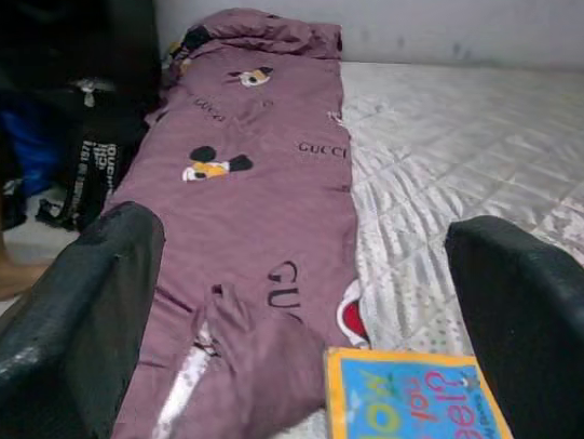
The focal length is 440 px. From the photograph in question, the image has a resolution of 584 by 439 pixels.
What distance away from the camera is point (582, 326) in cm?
6.3

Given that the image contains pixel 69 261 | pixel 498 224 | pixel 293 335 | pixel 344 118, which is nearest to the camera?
pixel 69 261

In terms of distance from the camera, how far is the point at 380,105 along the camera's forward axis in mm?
1061

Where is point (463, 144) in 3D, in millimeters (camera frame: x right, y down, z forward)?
(356, -156, 925)

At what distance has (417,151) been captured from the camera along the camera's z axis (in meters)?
0.89

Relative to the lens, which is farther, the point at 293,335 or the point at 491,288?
the point at 293,335

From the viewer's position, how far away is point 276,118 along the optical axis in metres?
0.94

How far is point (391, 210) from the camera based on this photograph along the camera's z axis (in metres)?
0.73

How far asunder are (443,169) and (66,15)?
2.843ft

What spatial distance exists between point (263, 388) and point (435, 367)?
0.654 ft

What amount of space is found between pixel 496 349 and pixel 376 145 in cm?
84.3

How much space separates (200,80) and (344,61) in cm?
48.8

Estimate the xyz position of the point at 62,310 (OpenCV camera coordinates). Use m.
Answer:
(-0.032, 0.013, 0.059)

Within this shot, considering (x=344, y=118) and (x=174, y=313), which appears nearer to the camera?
(x=174, y=313)

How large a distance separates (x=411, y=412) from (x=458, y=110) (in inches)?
31.73

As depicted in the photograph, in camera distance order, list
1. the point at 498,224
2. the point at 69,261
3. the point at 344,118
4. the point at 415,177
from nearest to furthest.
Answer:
the point at 69,261 → the point at 498,224 → the point at 415,177 → the point at 344,118

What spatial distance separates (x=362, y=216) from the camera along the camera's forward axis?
2.339ft

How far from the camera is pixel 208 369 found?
420 millimetres

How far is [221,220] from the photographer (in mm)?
672

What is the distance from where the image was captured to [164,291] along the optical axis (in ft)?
1.79

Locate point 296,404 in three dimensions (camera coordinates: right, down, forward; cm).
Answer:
(0.4, 18.6, 44.3)

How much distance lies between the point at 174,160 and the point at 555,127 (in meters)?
0.84
